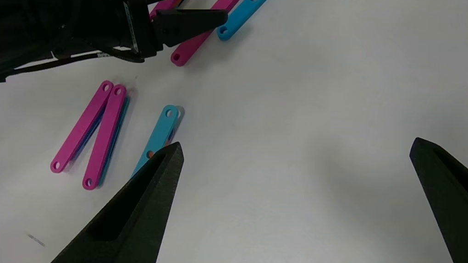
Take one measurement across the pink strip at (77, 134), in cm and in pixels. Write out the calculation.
Real size ≈ 12.9 cm
Endpoints: (54, 172), (111, 82)
Apparent size = √((111 − 54)² + (172 − 82)²) = 107 px
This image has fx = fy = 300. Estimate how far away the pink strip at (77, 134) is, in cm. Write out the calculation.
Depth = focal length × real size / apparent size = 300 × 12.9 / 107 = 36.2 cm
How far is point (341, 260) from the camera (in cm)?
26.1
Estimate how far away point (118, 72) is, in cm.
37.8
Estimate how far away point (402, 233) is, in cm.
25.3
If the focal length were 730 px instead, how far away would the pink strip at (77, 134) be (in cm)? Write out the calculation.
Depth = focal length × real size / apparent size = 730 × 12.9 / 107 = 88.0 cm
